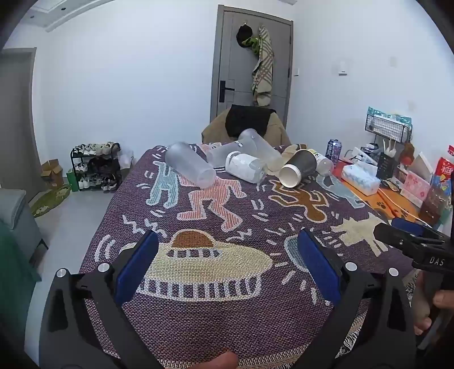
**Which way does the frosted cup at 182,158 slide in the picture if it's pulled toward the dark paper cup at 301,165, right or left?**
right

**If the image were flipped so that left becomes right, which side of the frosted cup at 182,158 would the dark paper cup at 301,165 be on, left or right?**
left

